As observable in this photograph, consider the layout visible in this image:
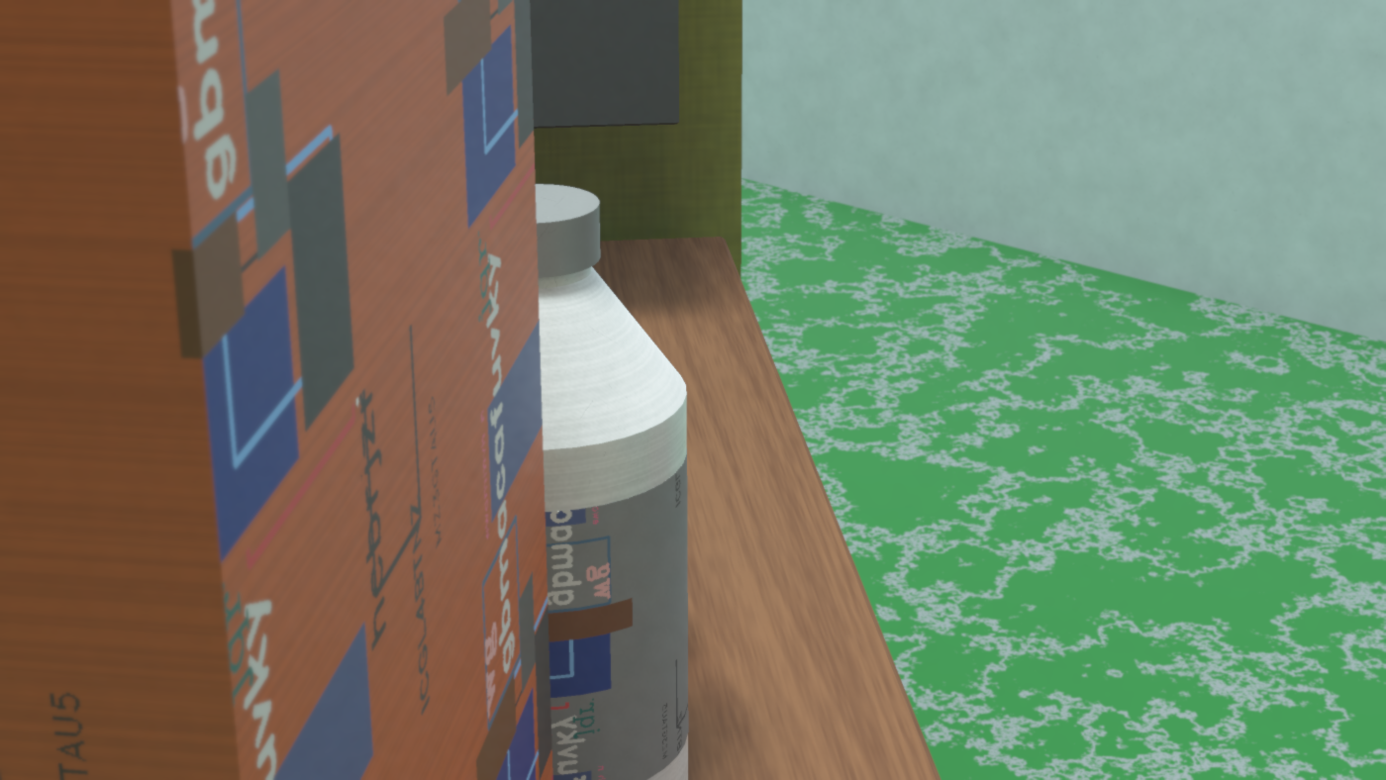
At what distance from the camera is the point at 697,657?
2.104ft

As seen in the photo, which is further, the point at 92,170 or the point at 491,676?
the point at 491,676

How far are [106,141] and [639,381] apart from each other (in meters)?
0.266

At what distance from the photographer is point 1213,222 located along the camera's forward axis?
3.283 metres

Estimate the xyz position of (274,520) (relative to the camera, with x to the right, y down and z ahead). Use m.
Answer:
(-0.056, 0.017, 0.306)

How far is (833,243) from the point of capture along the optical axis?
355.5 centimetres

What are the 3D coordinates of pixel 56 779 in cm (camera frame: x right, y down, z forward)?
(-8.3, 5.1, 30.0)

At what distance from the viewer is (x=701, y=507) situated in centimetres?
73.5

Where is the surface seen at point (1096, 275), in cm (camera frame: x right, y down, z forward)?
(60.1, -17.0, 341.2)

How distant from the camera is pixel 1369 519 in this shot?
2.618 meters

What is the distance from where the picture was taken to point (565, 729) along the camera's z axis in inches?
21.14

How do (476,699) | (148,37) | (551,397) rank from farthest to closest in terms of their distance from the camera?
(551,397)
(476,699)
(148,37)

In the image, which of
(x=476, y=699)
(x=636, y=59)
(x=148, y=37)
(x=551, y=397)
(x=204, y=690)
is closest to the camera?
(x=148, y=37)

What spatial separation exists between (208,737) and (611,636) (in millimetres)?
242

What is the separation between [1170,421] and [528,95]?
251.7cm

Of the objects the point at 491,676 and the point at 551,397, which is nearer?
the point at 491,676

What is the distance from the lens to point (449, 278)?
1.306ft

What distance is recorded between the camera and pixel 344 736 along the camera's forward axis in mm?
345

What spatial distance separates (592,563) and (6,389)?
254 mm

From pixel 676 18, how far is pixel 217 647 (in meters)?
0.554

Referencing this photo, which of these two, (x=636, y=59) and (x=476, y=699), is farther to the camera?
(x=636, y=59)

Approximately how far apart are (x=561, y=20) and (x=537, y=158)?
188 mm

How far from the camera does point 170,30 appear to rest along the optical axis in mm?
260
